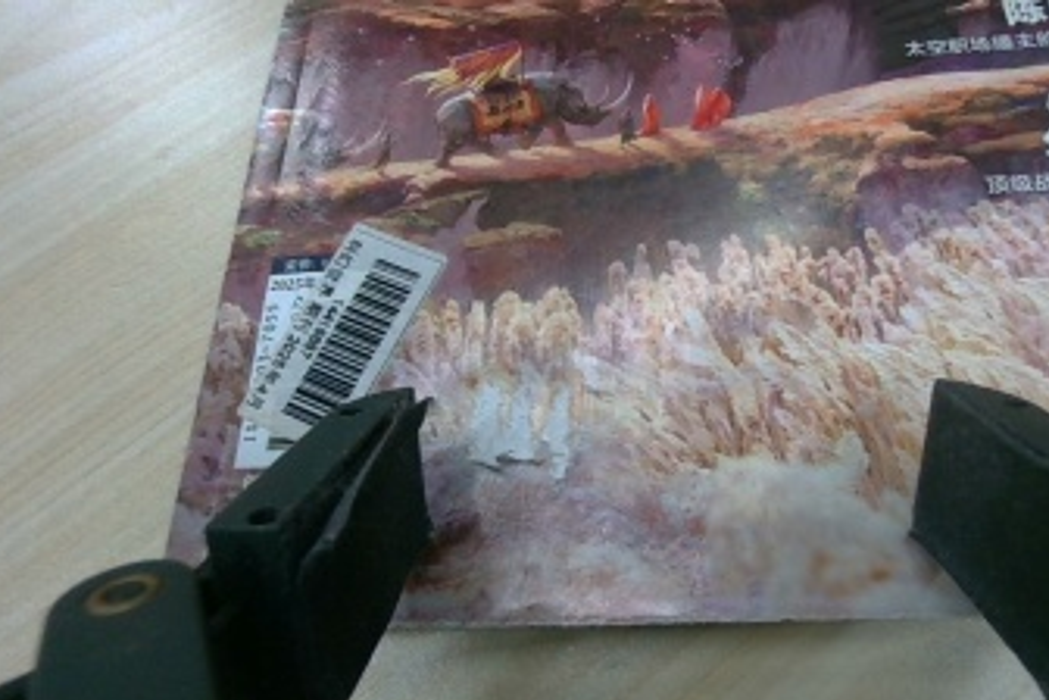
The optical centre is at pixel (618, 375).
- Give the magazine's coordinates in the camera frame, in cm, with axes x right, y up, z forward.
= (2.4, 2.8, 11.5)
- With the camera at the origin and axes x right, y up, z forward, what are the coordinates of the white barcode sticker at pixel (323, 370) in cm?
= (-5.3, 0.1, 12.1)
